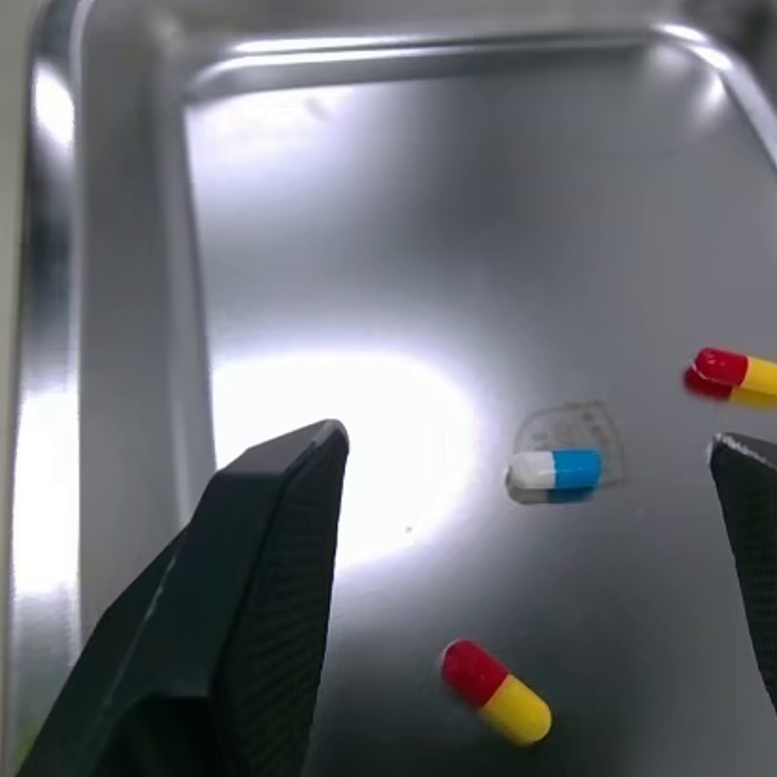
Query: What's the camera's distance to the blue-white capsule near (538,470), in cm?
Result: 15.2 cm or so.
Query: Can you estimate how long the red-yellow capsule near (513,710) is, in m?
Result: Estimated 0.022 m.
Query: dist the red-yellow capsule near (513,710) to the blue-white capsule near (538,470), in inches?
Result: roughly 1.9 in
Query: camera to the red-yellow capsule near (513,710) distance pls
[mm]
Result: Roughly 125 mm from the viewpoint.
